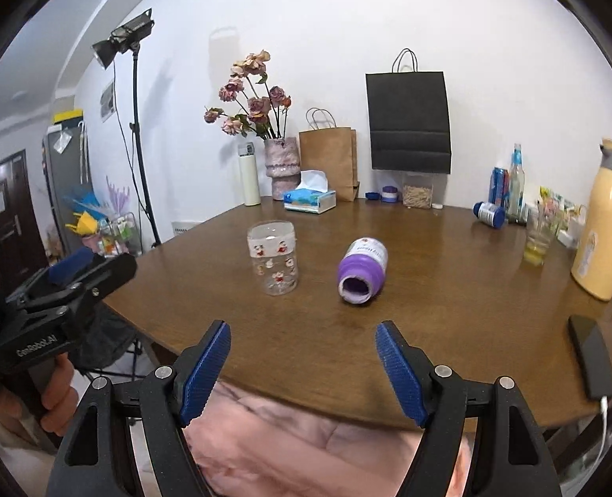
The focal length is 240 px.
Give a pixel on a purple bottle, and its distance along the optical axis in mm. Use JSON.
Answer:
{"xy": [362, 270], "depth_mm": 285}

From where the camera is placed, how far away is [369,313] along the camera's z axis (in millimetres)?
288

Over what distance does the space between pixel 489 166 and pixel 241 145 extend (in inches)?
34.78

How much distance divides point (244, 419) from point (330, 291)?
20.8cm

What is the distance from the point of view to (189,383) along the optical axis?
6.6 cm

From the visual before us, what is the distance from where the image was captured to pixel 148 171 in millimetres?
1312

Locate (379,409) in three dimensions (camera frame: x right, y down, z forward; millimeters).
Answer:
(64, 137, 167)

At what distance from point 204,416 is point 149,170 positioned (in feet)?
5.25

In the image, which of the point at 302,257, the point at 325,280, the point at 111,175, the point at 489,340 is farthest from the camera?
the point at 111,175

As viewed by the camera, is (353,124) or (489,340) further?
(353,124)

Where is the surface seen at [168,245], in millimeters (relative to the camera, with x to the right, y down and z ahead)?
(-362, -10, 566)

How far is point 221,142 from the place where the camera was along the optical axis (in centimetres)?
102.1

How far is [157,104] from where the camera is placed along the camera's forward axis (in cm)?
106.2

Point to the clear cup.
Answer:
[272,258]

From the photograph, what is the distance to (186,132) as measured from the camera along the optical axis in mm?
1070

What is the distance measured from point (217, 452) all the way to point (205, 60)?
1.38 metres

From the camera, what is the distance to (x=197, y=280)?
392mm

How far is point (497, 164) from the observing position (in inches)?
24.04

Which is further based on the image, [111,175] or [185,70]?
[111,175]
